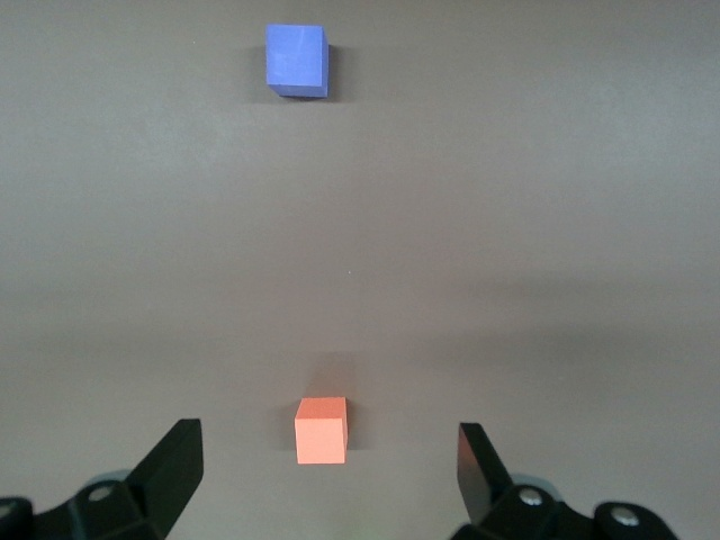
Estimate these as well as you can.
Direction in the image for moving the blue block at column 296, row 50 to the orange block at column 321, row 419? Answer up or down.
Down.
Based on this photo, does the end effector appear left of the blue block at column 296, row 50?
No.
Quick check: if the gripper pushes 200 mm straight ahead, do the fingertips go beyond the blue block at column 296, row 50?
No.
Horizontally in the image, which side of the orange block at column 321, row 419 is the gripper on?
Right.
